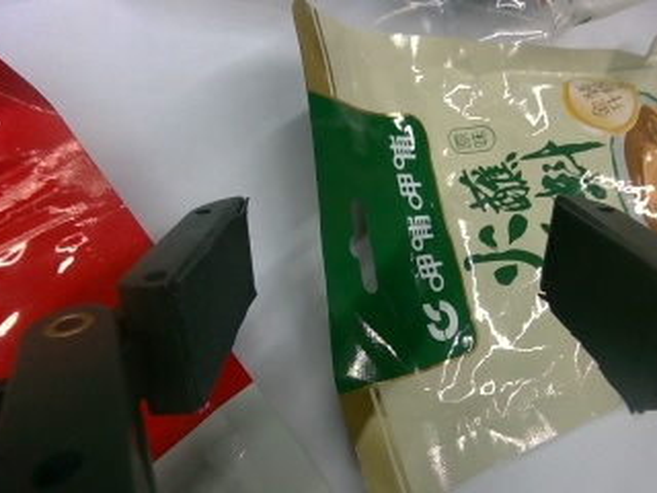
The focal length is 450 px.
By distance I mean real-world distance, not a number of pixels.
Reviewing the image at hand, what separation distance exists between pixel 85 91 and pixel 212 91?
0.106ft

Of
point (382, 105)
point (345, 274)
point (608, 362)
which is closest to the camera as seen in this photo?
point (608, 362)

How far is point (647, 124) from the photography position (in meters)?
0.149

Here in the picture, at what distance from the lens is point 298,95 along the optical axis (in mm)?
140

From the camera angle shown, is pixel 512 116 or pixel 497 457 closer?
pixel 497 457

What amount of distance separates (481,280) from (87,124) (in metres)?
0.119

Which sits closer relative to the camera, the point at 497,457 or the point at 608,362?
the point at 608,362

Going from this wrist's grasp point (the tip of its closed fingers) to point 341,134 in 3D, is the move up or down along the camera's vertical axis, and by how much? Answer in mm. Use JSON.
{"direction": "up", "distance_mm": 24}

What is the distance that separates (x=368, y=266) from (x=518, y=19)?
0.115 metres

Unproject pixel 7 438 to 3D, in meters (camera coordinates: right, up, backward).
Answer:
(-0.035, -0.021, -0.051)

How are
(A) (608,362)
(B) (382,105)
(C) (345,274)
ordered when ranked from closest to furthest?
(A) (608,362), (C) (345,274), (B) (382,105)

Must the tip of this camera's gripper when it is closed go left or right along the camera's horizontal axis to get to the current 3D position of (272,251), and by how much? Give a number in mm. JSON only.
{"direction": "left", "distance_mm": 30}

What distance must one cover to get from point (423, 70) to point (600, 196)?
2.89 inches

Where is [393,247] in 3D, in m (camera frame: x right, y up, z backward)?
(0.018, 0.000, -0.122)

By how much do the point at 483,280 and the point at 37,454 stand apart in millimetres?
117

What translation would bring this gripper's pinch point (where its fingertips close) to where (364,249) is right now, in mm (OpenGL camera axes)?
(-5, -5, -8)

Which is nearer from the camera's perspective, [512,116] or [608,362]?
[608,362]

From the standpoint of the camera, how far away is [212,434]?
0.322ft

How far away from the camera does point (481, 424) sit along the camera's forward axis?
0.122 m

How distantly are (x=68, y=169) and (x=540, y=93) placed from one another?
14.6 cm

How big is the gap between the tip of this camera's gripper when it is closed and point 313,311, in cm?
3.2

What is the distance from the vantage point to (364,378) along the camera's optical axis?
0.363 feet

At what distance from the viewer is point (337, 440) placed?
0.112m

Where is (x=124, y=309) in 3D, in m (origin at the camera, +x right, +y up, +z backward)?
(-0.031, -0.009, -0.070)

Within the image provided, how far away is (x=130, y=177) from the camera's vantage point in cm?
12.0

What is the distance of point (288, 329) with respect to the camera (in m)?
0.118

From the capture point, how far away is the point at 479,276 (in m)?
0.135
